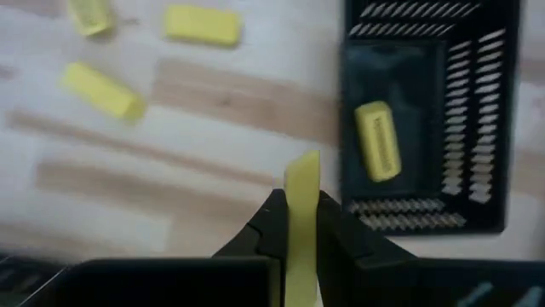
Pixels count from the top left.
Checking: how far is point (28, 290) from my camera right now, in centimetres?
19.3
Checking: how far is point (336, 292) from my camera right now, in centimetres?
7.0
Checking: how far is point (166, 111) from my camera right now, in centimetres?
22.3
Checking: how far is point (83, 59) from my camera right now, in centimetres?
21.6
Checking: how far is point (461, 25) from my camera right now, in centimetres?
19.9
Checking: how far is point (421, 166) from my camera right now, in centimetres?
23.5
